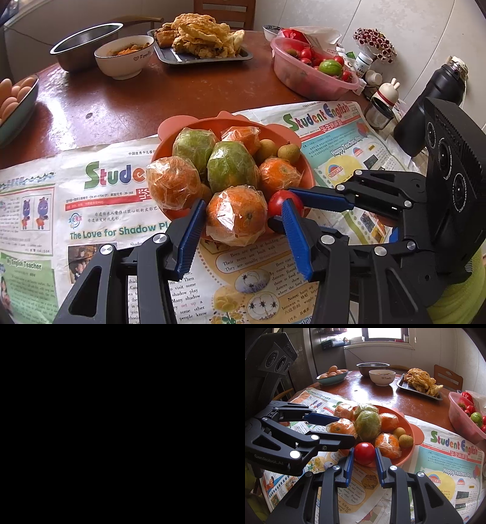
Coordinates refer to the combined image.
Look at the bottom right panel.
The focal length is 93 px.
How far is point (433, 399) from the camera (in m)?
0.28
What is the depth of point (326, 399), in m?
0.30
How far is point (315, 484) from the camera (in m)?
0.06
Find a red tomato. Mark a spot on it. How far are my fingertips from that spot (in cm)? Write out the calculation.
Where the fingertips would meet: pixel (365, 453), depth ≈ 12.9 cm
Red tomato: pixel (364, 453), depth ≈ 10.9 cm
Ahead = object depth − fingertip depth = 10.9 − 12.9 = -2.0 cm
Right of the fingertips ≈ -0.1 cm
Down from the fingertips ≈ -0.5 cm
Straight-line distance = √(ahead² + right² + down²) = √((-2.0)² + (-0.1)² + (-0.5)²) = 2.1 cm
